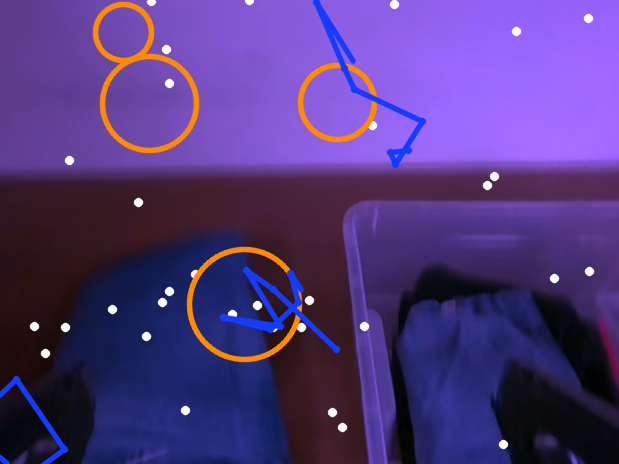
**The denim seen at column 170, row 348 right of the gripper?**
No.

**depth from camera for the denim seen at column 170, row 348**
The denim seen at column 170, row 348 sits 358 mm from the camera.

